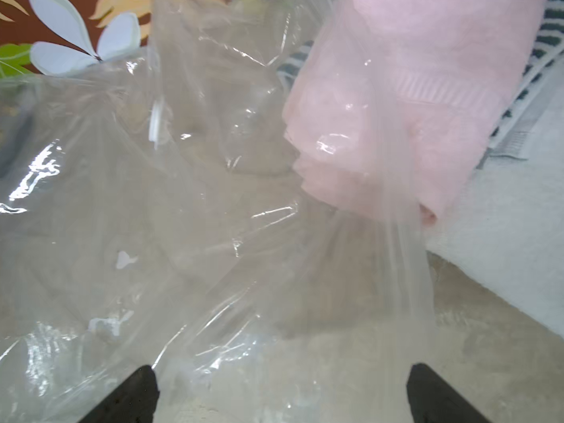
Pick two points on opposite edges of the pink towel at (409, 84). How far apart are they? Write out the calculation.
True size ≈ 16.9 cm
Edge pixels: (313, 46), (497, 120)
Apparent size = √((497 - 313)² + (120 - 46)²) = 198 px
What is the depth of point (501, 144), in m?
0.199
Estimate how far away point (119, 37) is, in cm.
45.0
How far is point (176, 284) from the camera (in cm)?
28.7
